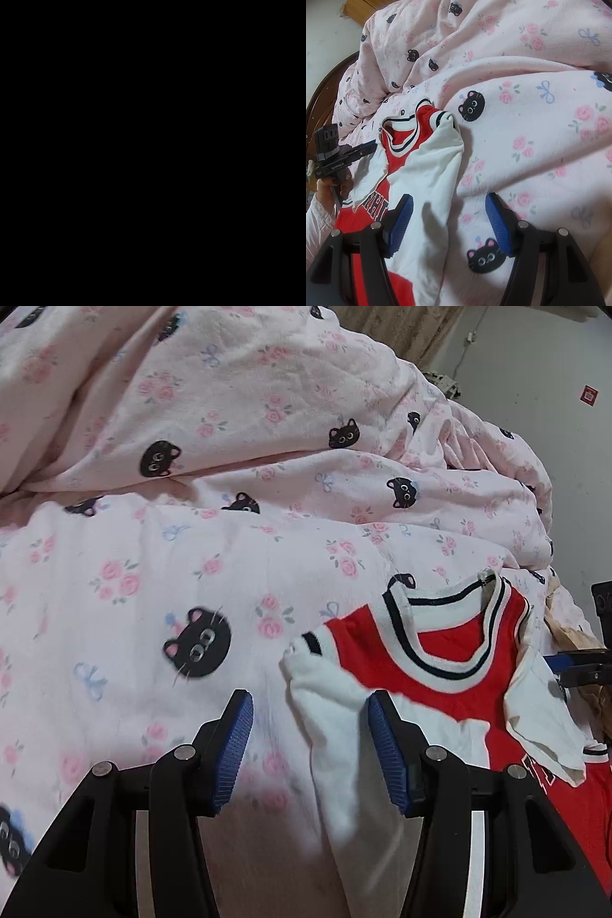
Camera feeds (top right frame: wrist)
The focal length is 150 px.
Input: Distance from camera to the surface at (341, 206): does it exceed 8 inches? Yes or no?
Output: yes
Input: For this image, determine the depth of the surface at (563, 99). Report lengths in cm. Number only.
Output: 8.2
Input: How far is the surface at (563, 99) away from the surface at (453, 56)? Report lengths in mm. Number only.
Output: 161
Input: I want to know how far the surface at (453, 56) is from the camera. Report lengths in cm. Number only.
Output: 17.8
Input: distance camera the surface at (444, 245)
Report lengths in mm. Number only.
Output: 108
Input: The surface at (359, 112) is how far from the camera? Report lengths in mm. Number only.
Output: 515
